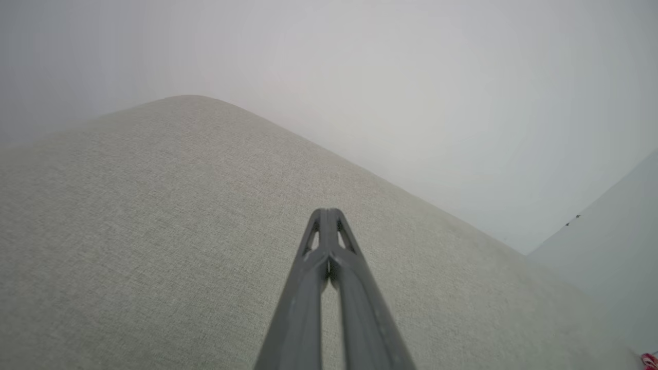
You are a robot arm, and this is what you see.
does pixel (450, 277) sit closer to the lens than pixel (461, 137) does
(A) Yes (B) No
(A) Yes
does pixel (610, 168) sit closer to the lens than pixel (605, 329) does
(A) Yes (B) No
(B) No
does pixel (137, 70) sit closer to the lens than pixel (352, 15) does
(A) No (B) Yes
(A) No
What's the depth of pixel (535, 205) in this frame?
(A) 47 cm (B) 69 cm
(B) 69 cm
